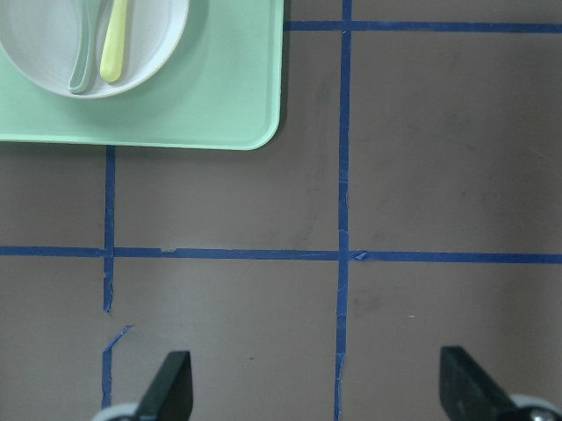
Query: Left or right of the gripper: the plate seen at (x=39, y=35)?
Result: For the plate seen at (x=39, y=35), it's left.
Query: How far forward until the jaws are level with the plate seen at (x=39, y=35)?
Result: That'd be 27.6 cm.
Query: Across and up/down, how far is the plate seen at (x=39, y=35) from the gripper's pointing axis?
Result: It's 26.4 cm to the left and 21.1 cm up.
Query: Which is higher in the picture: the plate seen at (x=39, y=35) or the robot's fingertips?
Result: In the picture, the plate seen at (x=39, y=35) appears higher than the robot's fingertips.
